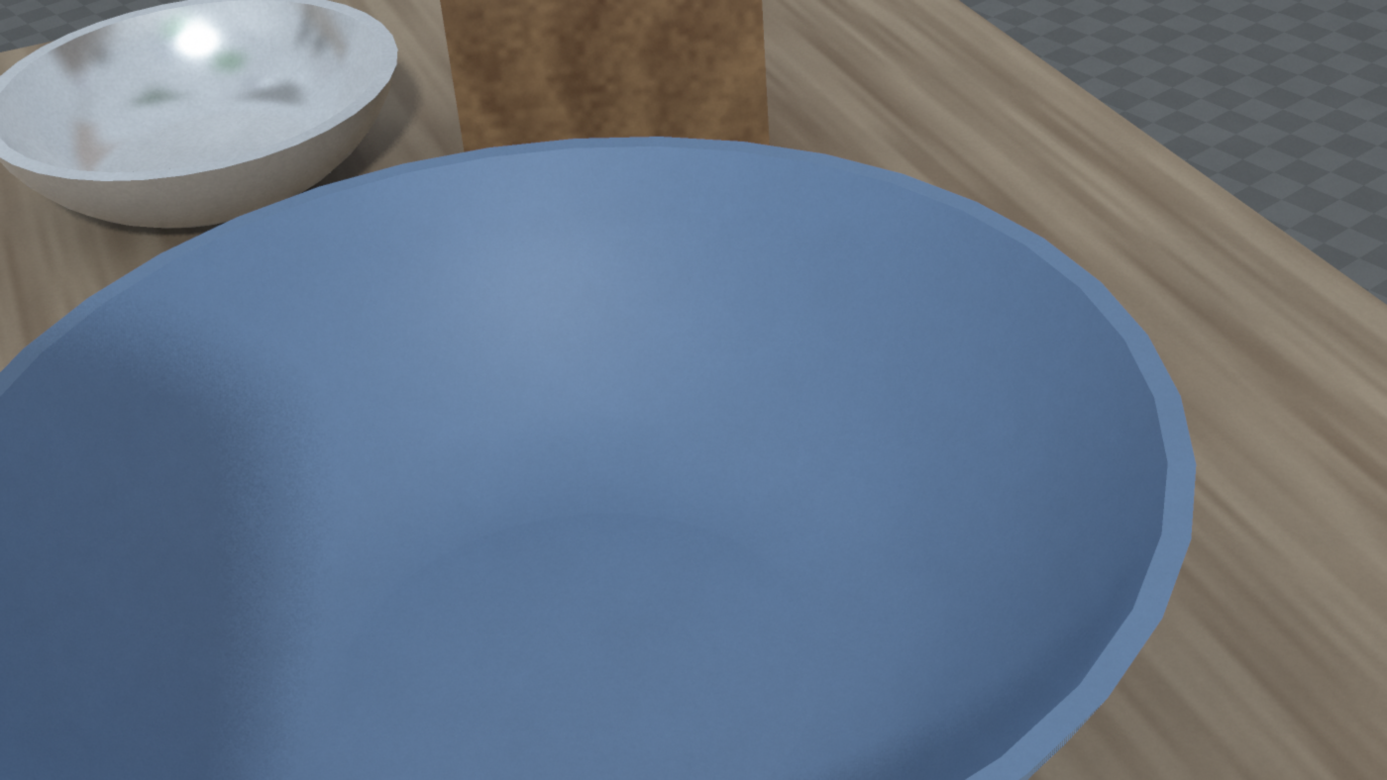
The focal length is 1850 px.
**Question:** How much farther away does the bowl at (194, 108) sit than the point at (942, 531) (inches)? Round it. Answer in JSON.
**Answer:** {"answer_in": 5}

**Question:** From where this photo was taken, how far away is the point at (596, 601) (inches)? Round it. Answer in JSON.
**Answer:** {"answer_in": 10}

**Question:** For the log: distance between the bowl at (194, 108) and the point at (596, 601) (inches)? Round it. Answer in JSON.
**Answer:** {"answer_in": 7}

